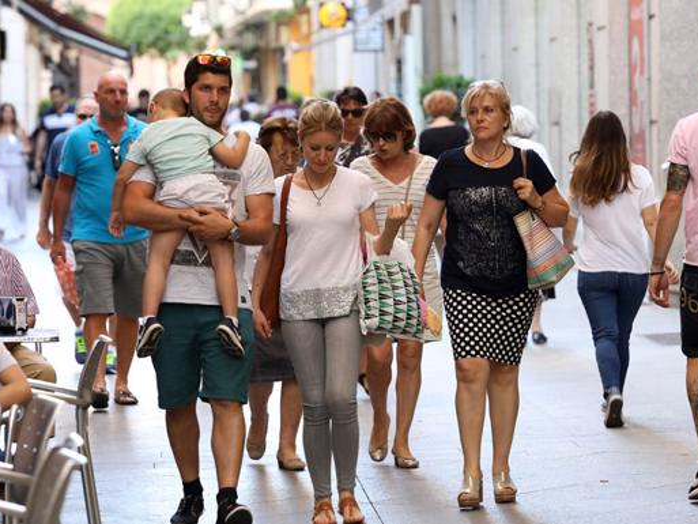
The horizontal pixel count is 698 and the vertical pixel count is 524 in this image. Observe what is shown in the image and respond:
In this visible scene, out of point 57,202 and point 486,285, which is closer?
point 486,285

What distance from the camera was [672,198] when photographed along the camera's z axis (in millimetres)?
17430

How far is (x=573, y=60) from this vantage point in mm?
51079

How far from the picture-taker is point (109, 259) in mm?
24024

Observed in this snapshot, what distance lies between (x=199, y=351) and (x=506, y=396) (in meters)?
2.02

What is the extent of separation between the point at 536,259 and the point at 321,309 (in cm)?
112

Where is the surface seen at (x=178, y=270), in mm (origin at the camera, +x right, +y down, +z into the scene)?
(-694, 33, 16254)

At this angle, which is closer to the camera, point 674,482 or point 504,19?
point 674,482

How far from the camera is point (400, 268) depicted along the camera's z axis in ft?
56.0

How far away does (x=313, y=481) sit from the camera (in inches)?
663

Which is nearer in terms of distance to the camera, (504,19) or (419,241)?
(419,241)

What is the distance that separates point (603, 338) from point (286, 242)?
571cm

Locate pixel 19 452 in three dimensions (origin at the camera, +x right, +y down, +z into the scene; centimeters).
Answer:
(-102, 59, 1229)

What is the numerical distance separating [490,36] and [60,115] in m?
7.84

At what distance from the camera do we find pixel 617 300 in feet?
74.6

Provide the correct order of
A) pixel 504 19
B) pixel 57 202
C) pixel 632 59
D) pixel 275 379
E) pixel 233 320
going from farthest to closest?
pixel 504 19 > pixel 632 59 > pixel 57 202 > pixel 275 379 > pixel 233 320

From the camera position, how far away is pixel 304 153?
17.2m

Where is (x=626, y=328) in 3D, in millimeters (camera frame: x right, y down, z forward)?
(1587, 381, 22758)

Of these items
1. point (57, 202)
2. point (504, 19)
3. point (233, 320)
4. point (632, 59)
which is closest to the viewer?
point (233, 320)

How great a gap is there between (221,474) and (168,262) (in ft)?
3.04

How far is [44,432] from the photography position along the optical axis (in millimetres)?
11841

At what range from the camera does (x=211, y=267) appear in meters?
16.3

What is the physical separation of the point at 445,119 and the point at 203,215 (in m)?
16.4
